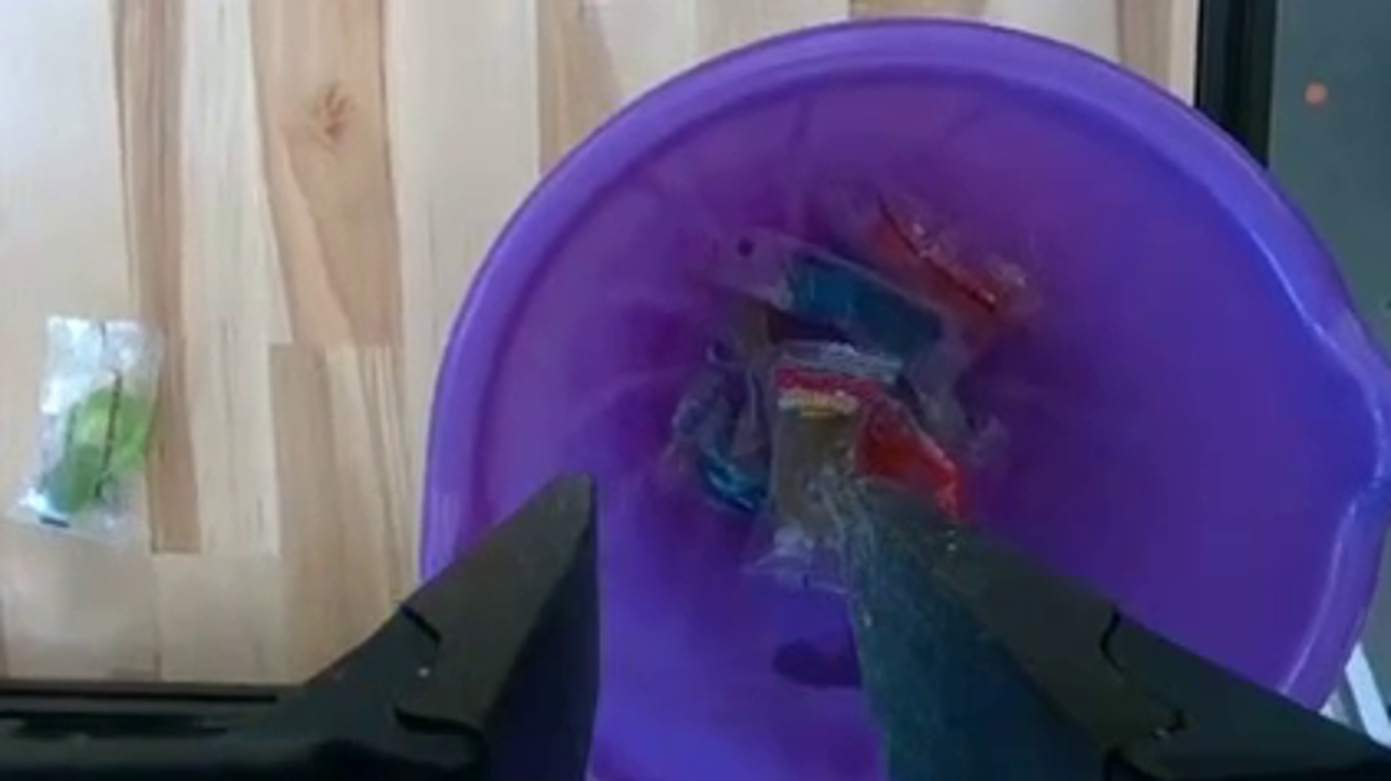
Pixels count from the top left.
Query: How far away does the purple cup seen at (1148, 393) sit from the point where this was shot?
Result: 22.9 centimetres.
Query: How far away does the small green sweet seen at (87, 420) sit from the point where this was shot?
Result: 33.5 centimetres.
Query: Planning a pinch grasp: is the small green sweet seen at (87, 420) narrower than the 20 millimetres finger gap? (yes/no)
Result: No.
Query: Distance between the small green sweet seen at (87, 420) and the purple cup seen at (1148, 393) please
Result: 30.2 centimetres.
